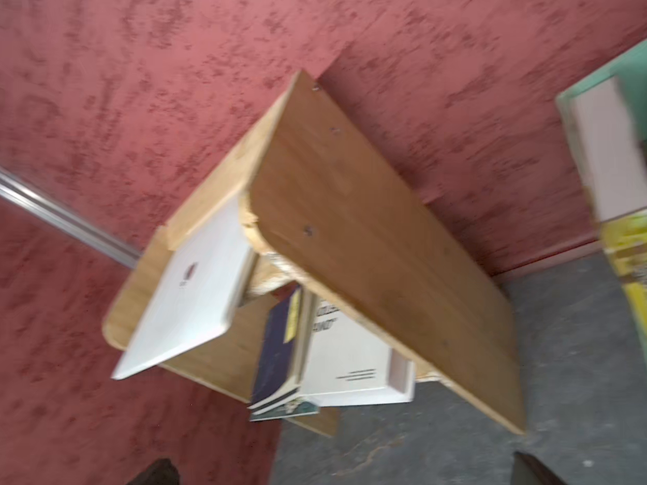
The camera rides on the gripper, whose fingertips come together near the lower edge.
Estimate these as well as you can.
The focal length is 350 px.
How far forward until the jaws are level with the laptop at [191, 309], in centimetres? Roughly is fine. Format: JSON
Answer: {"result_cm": 25}
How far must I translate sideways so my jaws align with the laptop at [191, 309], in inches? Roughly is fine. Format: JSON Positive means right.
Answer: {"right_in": -6}
